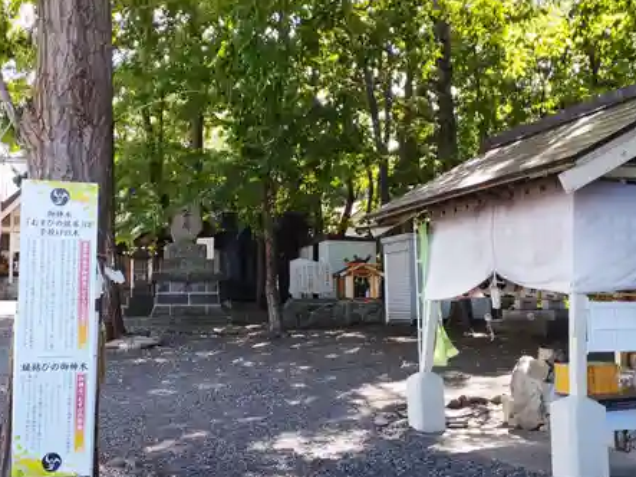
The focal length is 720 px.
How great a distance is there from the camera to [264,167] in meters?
17.8

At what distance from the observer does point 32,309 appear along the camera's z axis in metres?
4.84

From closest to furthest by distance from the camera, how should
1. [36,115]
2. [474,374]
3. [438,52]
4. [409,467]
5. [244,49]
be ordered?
[36,115], [409,467], [244,49], [474,374], [438,52]

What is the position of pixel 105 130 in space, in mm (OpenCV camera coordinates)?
(-1824, -930, 6130)

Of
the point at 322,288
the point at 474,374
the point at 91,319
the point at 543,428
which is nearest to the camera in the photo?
the point at 91,319

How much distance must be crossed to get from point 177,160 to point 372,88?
632 centimetres

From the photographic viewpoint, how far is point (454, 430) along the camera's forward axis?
8935 millimetres

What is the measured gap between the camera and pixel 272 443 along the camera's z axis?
8.32m

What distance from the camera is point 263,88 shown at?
1221cm

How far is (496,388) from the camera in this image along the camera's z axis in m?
11.7

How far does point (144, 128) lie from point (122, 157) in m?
2.94

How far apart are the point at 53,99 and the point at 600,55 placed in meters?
15.2

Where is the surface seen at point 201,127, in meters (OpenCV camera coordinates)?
(-3.95, -3.77, 24.39)

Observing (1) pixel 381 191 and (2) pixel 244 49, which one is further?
(1) pixel 381 191

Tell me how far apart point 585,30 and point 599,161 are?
11183mm

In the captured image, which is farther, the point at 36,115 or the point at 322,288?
the point at 322,288

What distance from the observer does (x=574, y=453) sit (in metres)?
6.47

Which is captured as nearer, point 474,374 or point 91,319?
point 91,319

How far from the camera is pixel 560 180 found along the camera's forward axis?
6281 mm

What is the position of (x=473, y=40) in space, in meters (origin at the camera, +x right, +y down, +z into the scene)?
(4.36, -5.57, 20.77)

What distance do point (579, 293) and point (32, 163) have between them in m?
4.86

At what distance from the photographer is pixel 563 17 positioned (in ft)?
54.0

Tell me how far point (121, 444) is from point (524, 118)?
16263mm
